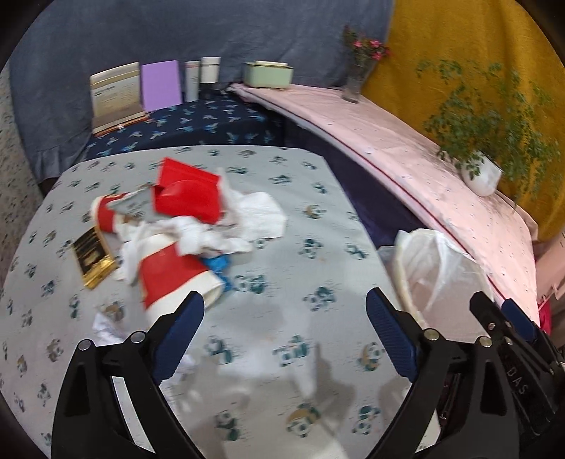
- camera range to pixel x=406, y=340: 6.5 centimetres.
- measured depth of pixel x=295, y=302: 23.2 centimetres.
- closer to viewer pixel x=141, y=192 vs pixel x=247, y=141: Pixel x=141, y=192.
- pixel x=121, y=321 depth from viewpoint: 17.3 centimetres.
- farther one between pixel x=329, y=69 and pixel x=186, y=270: Pixel x=329, y=69.
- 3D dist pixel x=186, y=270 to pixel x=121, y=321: 10.7 centimetres.
